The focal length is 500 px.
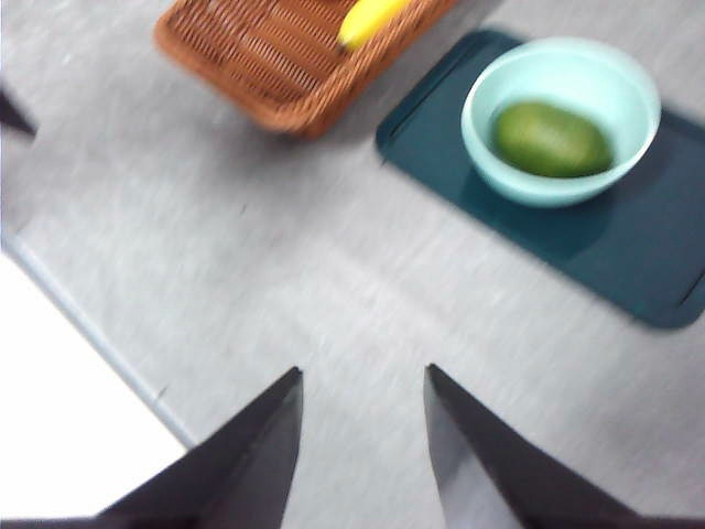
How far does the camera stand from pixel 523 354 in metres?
0.328

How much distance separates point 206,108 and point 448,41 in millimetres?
230

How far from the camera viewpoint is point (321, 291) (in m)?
0.371

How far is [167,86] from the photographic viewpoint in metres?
0.487

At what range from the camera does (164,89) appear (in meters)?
0.487

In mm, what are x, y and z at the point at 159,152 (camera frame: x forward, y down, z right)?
(456, -101, -185)

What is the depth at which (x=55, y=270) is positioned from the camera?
1.397 feet

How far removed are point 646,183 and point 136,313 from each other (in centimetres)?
39.5

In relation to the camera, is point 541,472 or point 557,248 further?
point 557,248

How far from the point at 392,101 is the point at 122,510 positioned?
0.406m

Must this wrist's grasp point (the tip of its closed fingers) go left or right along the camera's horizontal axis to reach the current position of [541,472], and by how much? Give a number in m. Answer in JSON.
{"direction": "right", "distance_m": 0.026}

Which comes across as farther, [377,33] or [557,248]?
[377,33]

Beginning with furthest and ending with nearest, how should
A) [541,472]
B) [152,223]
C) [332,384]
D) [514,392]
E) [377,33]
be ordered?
[152,223] → [377,33] → [332,384] → [514,392] → [541,472]

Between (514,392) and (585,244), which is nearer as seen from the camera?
(514,392)

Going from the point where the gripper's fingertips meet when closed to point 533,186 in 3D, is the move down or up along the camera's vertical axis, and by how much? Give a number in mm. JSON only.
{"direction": "up", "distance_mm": 78}

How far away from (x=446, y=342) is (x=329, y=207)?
0.143 metres

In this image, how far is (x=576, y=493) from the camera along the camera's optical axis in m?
0.070

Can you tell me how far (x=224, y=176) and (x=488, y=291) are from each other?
0.799ft

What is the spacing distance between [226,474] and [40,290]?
0.427 metres

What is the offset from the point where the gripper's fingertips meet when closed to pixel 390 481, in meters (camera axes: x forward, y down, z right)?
(0.189, 0.107, 0.017)

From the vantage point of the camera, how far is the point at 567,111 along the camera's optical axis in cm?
33.1

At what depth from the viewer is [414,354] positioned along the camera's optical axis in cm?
34.0

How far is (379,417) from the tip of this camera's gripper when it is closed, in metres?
0.217

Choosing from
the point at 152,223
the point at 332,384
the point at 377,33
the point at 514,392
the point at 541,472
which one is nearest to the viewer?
the point at 541,472

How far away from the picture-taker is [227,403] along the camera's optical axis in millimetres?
351

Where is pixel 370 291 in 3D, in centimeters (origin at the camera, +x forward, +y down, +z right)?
(36.4, 2.1, 0.7)

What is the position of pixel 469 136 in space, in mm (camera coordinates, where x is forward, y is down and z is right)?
(334, -85, 73)
